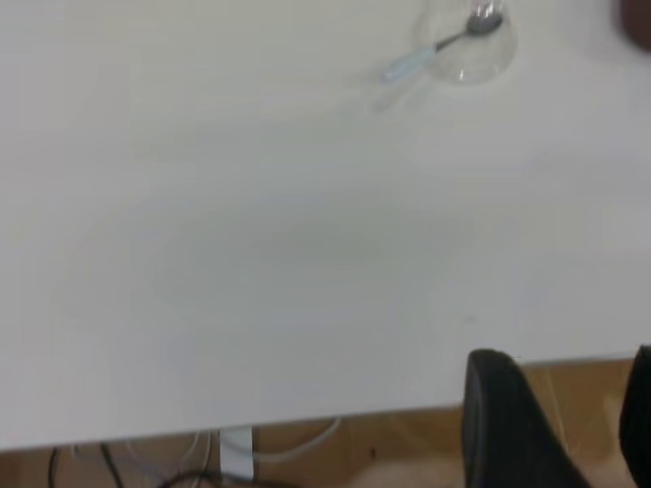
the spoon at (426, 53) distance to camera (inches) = 21.2
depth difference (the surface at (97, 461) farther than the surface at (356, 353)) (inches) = 26.5
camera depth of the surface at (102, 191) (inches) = 19.8
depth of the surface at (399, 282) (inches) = 18.6
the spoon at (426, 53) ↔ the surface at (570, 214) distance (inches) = 7.2
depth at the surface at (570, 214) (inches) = 19.2
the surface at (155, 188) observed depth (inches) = 19.8
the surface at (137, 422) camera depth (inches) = 17.3
